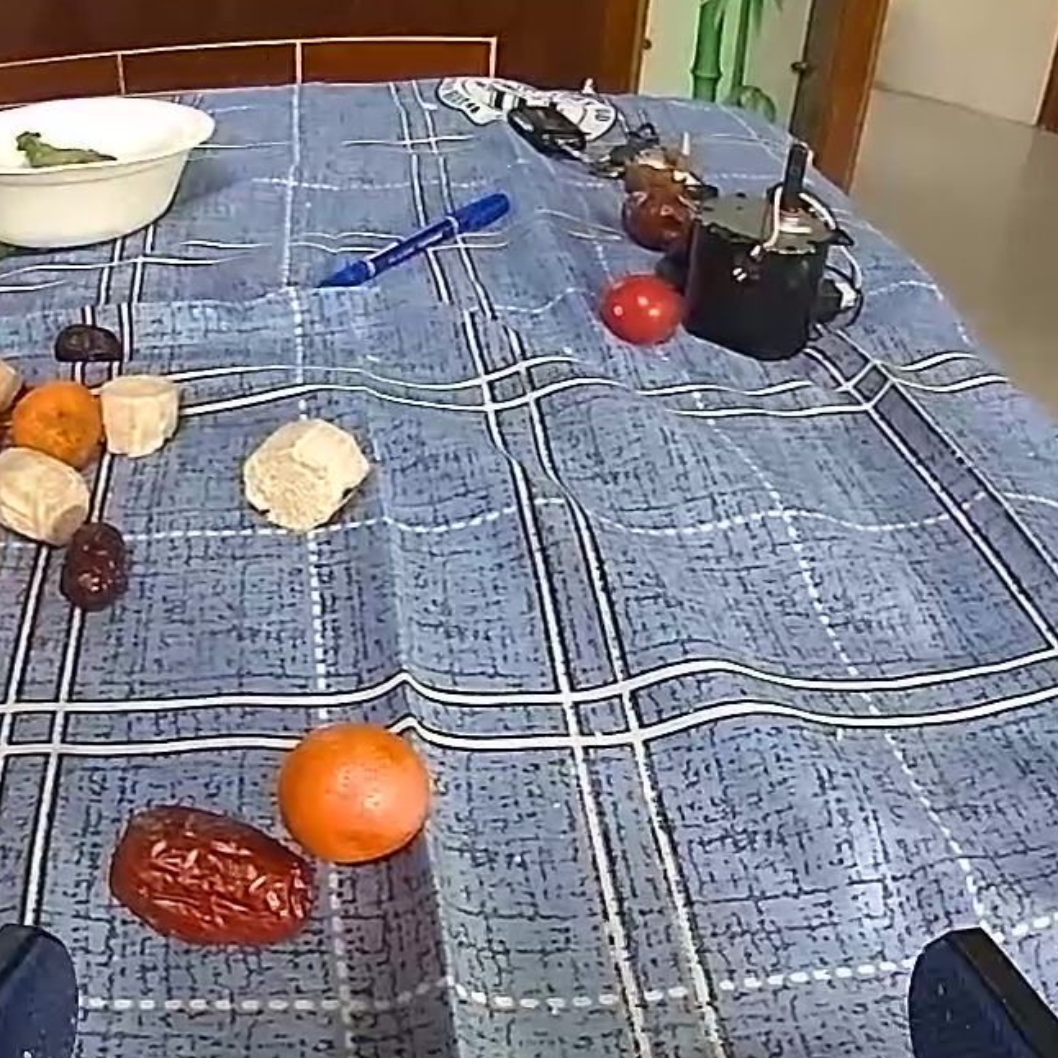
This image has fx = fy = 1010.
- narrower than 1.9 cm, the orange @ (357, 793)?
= no
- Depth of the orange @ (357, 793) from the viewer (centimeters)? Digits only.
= 21.0
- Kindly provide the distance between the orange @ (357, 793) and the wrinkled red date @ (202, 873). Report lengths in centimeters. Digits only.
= 3.7
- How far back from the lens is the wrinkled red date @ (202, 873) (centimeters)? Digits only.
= 20.0
